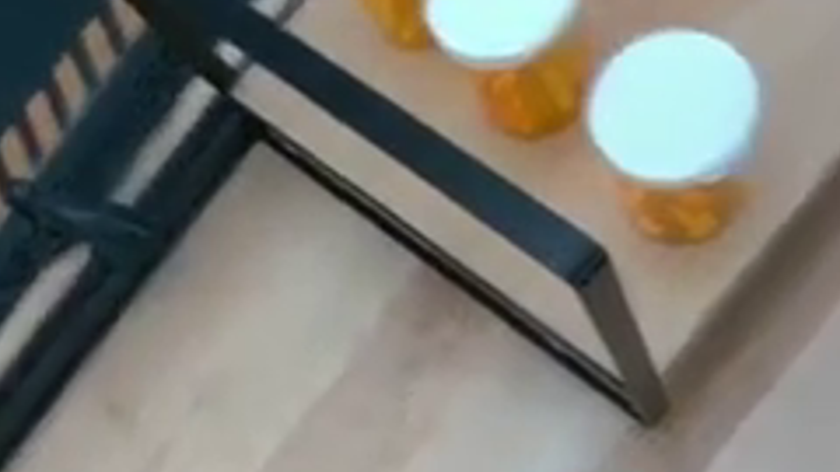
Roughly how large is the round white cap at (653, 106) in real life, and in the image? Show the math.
Actual size ≈ 4.4 cm
Opposite edges: (589, 106), (757, 106)
Apparent size = 757 - 589 = 168 px
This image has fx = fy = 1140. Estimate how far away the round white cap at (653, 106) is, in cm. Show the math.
Distance from the camera = focal length · actual size / apparent size = 1140 · 4.4 / 168 = 29.9 cm
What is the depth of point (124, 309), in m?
0.49
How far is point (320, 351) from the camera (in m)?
0.45
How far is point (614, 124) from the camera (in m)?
0.32
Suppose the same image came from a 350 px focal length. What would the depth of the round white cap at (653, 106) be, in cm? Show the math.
Distance from the camera = focal length · actual size / apparent size = 350 · 4.4 / 168 = 9.2 cm
